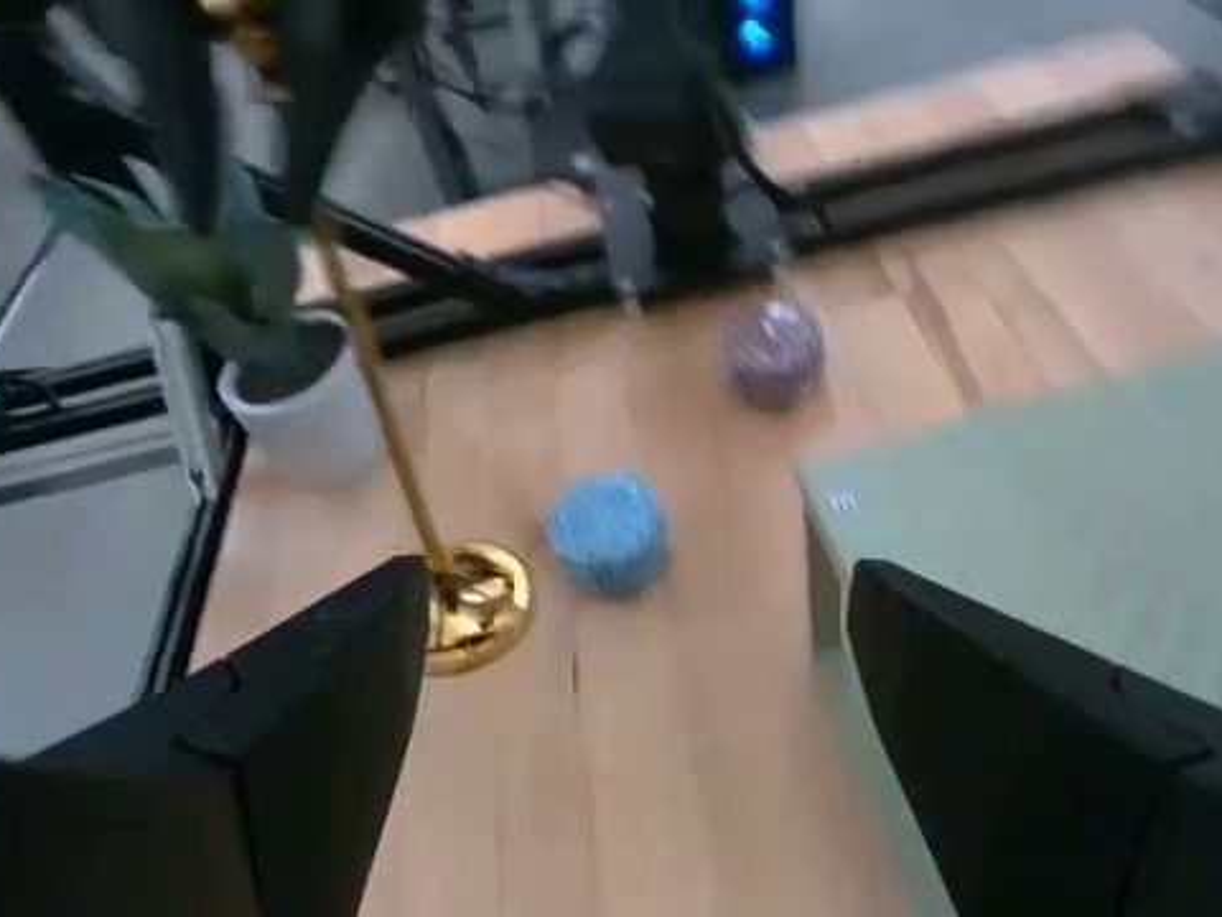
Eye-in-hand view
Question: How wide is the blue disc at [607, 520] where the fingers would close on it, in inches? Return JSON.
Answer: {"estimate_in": 2.3}

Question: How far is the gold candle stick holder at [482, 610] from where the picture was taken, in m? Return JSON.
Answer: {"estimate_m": 0.458}

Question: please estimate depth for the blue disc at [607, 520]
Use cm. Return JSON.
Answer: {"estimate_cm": 42.8}

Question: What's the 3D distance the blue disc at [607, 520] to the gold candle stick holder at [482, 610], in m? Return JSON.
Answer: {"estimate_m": 0.090}

